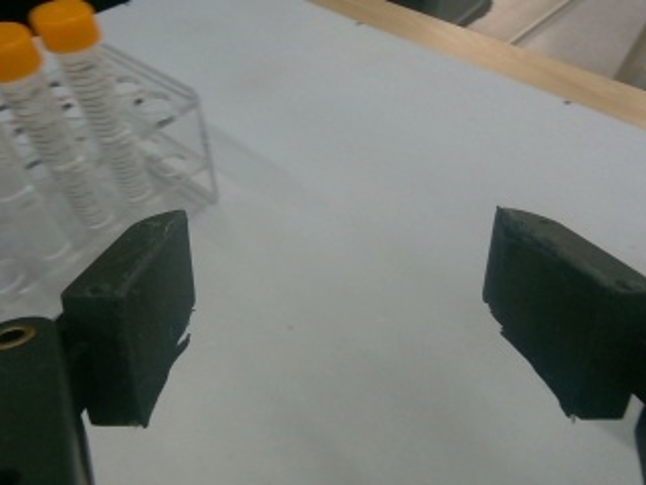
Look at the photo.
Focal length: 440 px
Measured in 3D, the distance from the spot at 132,328 to the spot at 49,27 is 13.4 cm.
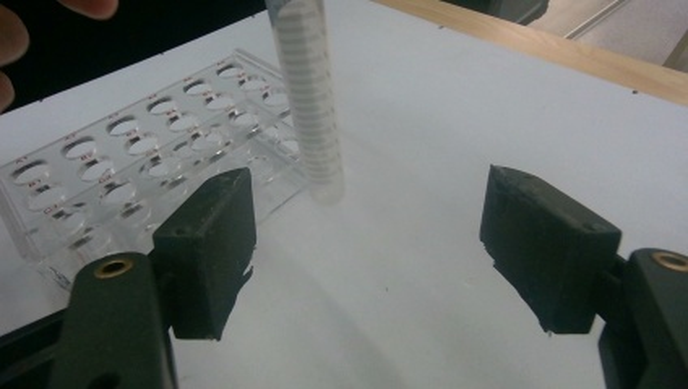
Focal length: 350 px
Measured in 3D, the distance from the spot at 320,164 to the spot at 184,312 is 7.5 cm.
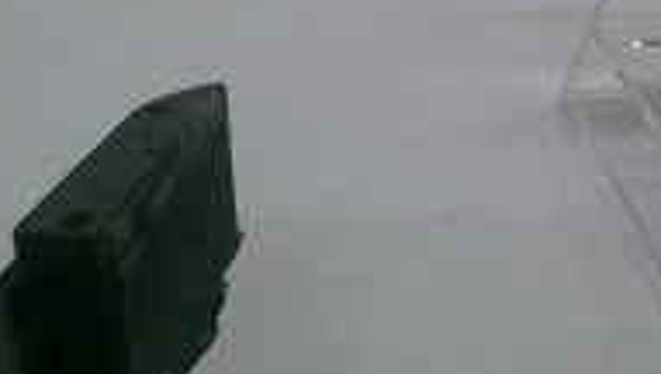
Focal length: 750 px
Measured in 3D, the distance from the spot at 358,164 to the spot at 486,5 is 9.7 cm.
